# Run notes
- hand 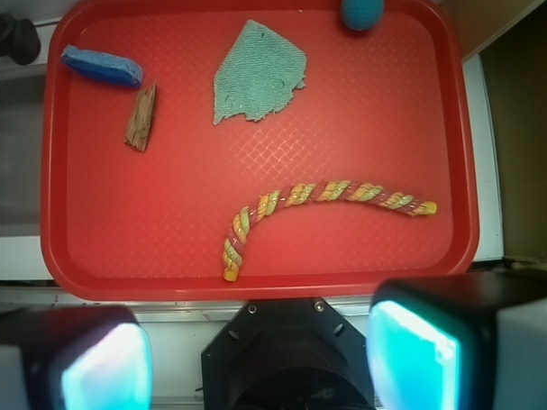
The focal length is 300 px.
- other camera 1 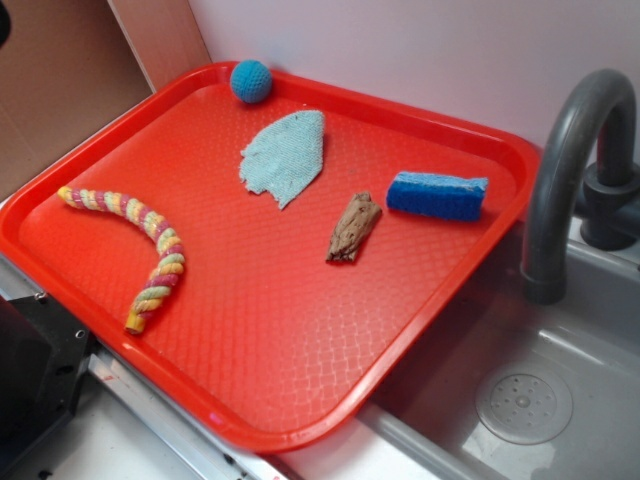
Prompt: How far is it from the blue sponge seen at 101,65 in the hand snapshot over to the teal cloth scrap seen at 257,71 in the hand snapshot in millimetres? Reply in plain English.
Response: About 143 mm apart.

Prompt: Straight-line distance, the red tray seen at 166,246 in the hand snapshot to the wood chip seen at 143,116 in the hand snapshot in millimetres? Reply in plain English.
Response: That's roughly 122 mm.

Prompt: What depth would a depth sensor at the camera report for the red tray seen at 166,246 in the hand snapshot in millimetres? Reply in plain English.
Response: Somewhere near 268 mm.

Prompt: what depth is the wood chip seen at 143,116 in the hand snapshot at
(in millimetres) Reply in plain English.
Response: Close to 267 mm.

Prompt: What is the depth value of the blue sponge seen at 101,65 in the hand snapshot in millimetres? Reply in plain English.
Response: About 253 mm from the camera.

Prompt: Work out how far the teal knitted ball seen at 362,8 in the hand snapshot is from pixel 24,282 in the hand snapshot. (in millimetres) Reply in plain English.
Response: ~419 mm

